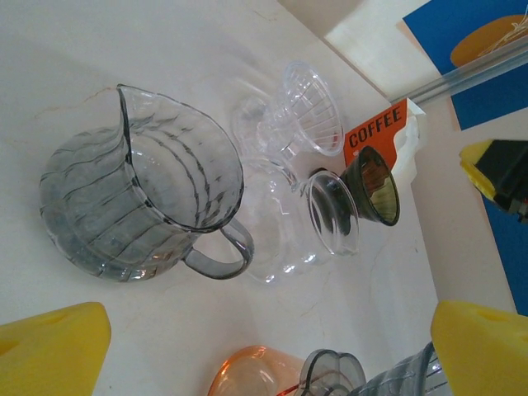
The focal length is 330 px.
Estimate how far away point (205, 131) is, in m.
0.205
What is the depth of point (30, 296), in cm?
18.5
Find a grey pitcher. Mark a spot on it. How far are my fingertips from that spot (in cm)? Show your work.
Where the fingertips would meet: pixel (269, 318), depth ≈ 9.4 cm
Grey pitcher: pixel (140, 205), depth ≈ 15.9 cm
Ahead = object depth - fingertip depth = 15.9 - 9.4 = 6.5 cm
Right of the fingertips ≈ -6.2 cm
Down from the fingertips ≈ -3.1 cm
Distance = √(ahead² + right² + down²) = √(6.5² + (-6.2)² + (-3.1)²) = 9.5 cm
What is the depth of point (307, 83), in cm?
35.3
